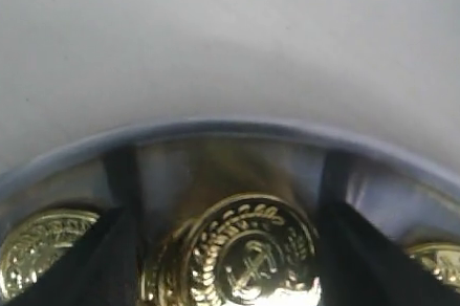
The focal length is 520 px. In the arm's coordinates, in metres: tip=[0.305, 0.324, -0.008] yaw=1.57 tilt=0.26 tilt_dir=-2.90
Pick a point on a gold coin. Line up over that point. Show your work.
Gold coin: pixel (242, 271)
Where the gripper would land: (226, 245)
Gap right in the image ≈ 0.004 m
Gap up in the image ≈ -0.003 m
Image right, in the arm's axes = (cos(yaw), sin(yaw)) = (cos(1.57), sin(1.57)) = (0.001, 1.000)
Image up, in the arm's axes = (-sin(yaw), cos(yaw)) = (-1.000, 0.001)
Move = gap right × image right + gap up × image up = 0.004 × (0.001, 1.000) + (-0.003) × (-1.000, 0.001) = (0.003, 0.004) m
Goal = tip + move = (0.305, 0.324) + (0.003, 0.004) = (0.308, 0.328) m
Distance to move = √(0.003² + 0.004²) = 0.005 m
Lined up before the move (within 0.02 m)? 0.005 < 0.02, so yes
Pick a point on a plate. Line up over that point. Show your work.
Plate: pixel (201, 128)
Where the gripper would land: (226, 245)
Gap right in the image ≈ -0.006 m
Gap up in the image ≈ 0.027 m
Image right, in the arm's axes = (cos(yaw), sin(yaw)) = (cos(1.57), sin(1.57)) = (0.001, 1.000)
Image up, in the arm's axes = (-sin(yaw), cos(yaw)) = (-1.000, 0.001)
Move = gap right × image right + gap up × image up = -0.006 × (0.001, 1.000) + 0.027 × (-1.000, 0.001) = (-0.027, -0.006) m
Goal = tip + move = (0.305, 0.324) + (-0.027, -0.006) = (0.278, 0.318) m
Distance to move = √((-0.027)² + (-0.006)²) = 0.028 m
Lined up before the move (within 0.02 m)? 0.028 ≥ 0.02, so no
